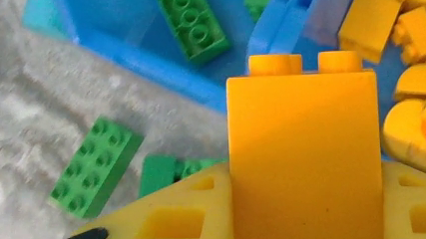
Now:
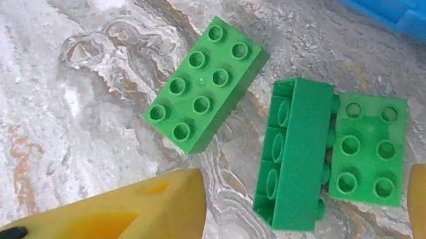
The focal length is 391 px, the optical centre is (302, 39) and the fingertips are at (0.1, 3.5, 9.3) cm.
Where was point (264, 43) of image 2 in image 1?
[140, 129]
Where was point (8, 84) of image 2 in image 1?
out of view
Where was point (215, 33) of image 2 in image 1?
[98, 127]
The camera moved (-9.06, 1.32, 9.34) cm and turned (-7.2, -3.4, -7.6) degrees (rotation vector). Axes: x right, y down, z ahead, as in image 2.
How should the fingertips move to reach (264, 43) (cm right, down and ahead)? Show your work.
Match in image 1: (140, 129)
Lens distortion: small
With the camera's turn undone = (140, 129) rotated by (7.2, 3.4, 7.6) degrees = (162, 57)
Parallax in x = 162 − 264 = -102 px
Pixels from centre = 162 − 302 = -140 px
Depth = (focal length × move right − pixels from centre × move ahead) ÷ parallax = (391 × (-9.06) − (-140) × 9.34) ÷ (-102) = (-3542.46 − (-1307.6)) ÷ (-102) = -2234.86 ÷ (-102) = 21.9 cm
Right of the camera = (x − centre x) × depth ÷ focal length = (264 − 302) × 21.9 ÷ 391 = -2.1 cm
Down from the camera = (y − centre y) × depth ÷ focal length = (43 − 39) × 21.9 ÷ 391 = 0.2 cm
Offset = (right, down, depth) − fingertips = (-2.1, 0.2, 21.9) − (0.1, 3.5, 9.3) = (-2.2, -3.3, 12.6) cm
If I closed now, would that point be between the fingertips? no
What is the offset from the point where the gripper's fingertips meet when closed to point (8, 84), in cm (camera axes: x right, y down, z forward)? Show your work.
Match in image 1: out of view, so can't triangulate
Depth by eye ≈ 23.0 cm
Right of the camera ≈ -17.6 cm
Down from the camera ≈ 2.7 cm
Offset = (right, down, depth) − fingertips = (-17.6, 2.7, 23.0) − (0.1, 3.5, 9.3) = (-17.7, -0.8, 13.7) cm
If I closed now, would that point be between the fingertips? no
